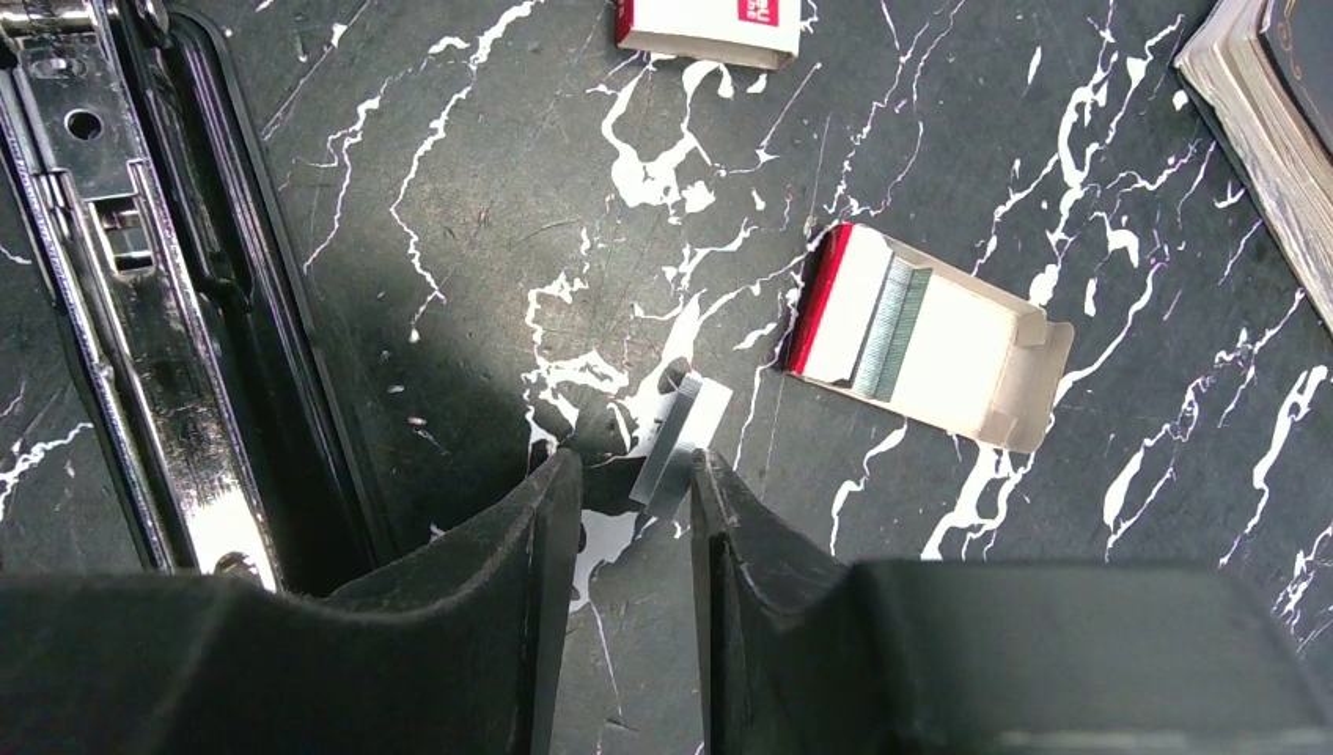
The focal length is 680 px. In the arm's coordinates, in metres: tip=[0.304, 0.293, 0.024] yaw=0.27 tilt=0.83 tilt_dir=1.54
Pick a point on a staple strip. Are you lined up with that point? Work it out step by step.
Staple strip: pixel (678, 441)
Where the gripper would land, going straight down: (620, 456)
Error right in the picture ≈ 0.012 m
Error up in the picture ≈ 0.004 m
Picture right, in the arm's axes = (cos(yaw), sin(yaw)) = (cos(0.27), sin(0.27)) = (0.964, 0.267)
Picture up, in the arm's axes = (-sin(yaw), cos(yaw)) = (-0.267, 0.964)
Move = error right × picture right + error up × picture up = 0.012 × (0.964, 0.267) + 0.004 × (-0.267, 0.964) = (0.011, 0.007) m
Goal = tip + move = (0.304, 0.293) + (0.011, 0.007) = (0.315, 0.300) m
Length of the move = √(0.011² + 0.007²) = 0.013 m
Lined up (within 0.02 m)? 0.013 < 0.02, so yes
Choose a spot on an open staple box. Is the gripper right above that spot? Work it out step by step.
Open staple box: pixel (920, 338)
Where the gripper would land, going straight down: (620, 456)
Error right in the picture ≈ 0.079 m
Error up in the picture ≈ 0.026 m
Picture right, in the arm's axes = (cos(yaw), sin(yaw)) = (cos(0.27), sin(0.27)) = (0.964, 0.267)
Picture up, in the arm's axes = (-sin(yaw), cos(yaw)) = (-0.267, 0.964)
Move = error right × picture right + error up × picture up = 0.079 × (0.964, 0.267) + 0.026 × (-0.267, 0.964) = (0.069, 0.046) m
Goal = tip + move = (0.304, 0.293) + (0.069, 0.046) = (0.373, 0.339) m
Length of the move = √(0.069² + 0.046²) = 0.083 m
Lined up (within 0.02 m)? 0.083 ≥ 0.02, so no
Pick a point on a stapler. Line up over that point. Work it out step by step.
Stapler: pixel (126, 299)
Where the gripper would land, going straight down: (620, 456)
Error right in the picture ≈ -0.083 m
Error up in the picture ≈ 0.034 m
Picture right, in the arm's axes = (cos(yaw), sin(yaw)) = (cos(0.27), sin(0.27)) = (0.964, 0.267)
Picture up, in the arm's axes = (-sin(yaw), cos(yaw)) = (-0.267, 0.964)
Move = error right × picture right + error up × picture up = -0.083 × (0.964, 0.267) + 0.034 × (-0.267, 0.964) = (-0.089, 0.011) m
Goal = tip + move = (0.304, 0.293) + (-0.089, 0.011) = (0.215, 0.304) m
Length of the move = √((-0.089)² + 0.011²) = 0.090 m
Lined up before the move (within 0.02 m)? 0.090 ≥ 0.02, so no
